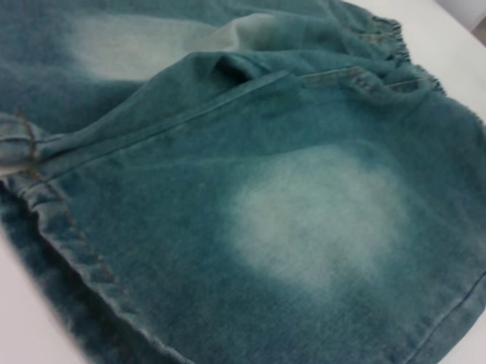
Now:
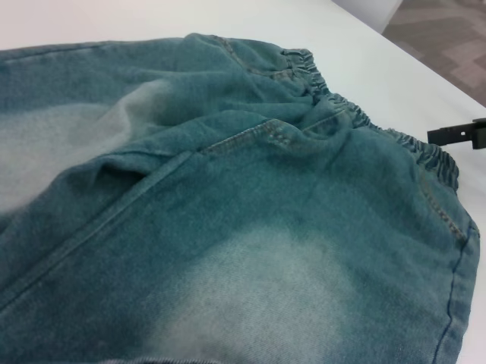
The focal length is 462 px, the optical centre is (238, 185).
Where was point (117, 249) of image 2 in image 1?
[218, 131]
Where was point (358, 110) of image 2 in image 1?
[437, 83]
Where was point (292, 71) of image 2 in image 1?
[380, 37]
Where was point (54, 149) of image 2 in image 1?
[173, 51]
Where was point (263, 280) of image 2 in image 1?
[331, 188]
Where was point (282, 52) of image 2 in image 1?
[373, 18]
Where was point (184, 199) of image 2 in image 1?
[274, 111]
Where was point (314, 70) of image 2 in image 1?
[400, 40]
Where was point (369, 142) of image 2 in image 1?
[444, 106]
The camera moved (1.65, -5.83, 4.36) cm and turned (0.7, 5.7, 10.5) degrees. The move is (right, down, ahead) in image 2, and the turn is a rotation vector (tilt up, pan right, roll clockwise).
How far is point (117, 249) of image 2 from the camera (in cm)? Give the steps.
Match in image 1: (218, 131)
Lens distortion: small
With the camera's turn undone = (218, 131) rotated by (-0.7, -5.7, -10.5) degrees = (163, 145)
Disparity in y = 145 − 249 = -104 px
Pixels from centre = 145 − 185 = -40 px
Depth = (focal length × move down − pixels from centre × move ahead) ÷ disparity = (462 × (-5.83) − (-40) × 4.36) ÷ (-104) = (-2693.46 − (-174.4)) ÷ (-104) = -2519.06 ÷ (-104) = 24.2 cm
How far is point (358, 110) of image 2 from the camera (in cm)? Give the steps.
Match in image 1: (437, 83)
Lens distortion: small
With the camera's turn undone = (437, 83) rotated by (-0.7, -5.7, -10.5) degrees = (364, 63)
Disparity in y = 63 − 110 = -47 px
Pixels from centre = 63 − 185 = -122 px
Depth = (focal length × move down − pixels from centre × move ahead) ÷ disparity = (462 × (-5.83) − (-122) × 4.36) ÷ (-47) = (-2693.46 − (-531.92)) ÷ (-47) = -2161.54 ÷ (-47) = 46.0 cm
